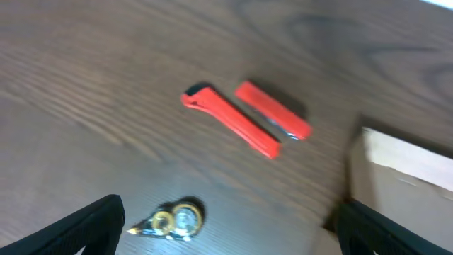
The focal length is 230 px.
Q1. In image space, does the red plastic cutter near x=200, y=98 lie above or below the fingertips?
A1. above

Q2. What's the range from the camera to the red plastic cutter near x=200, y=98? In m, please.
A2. 0.311

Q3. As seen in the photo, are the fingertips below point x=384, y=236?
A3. no

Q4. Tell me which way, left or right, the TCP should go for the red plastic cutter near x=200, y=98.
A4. left

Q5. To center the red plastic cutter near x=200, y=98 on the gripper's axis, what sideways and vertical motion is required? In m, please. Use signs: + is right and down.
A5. [-0.038, 0.030]

